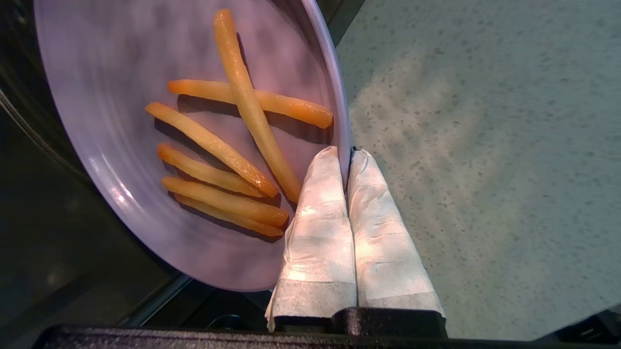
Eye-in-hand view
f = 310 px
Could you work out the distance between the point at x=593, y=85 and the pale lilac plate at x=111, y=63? Looks like 26.1 cm.
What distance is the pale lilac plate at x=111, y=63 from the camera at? 18.1 cm.
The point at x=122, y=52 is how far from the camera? The camera is 17.8 cm from the point at x=122, y=52.
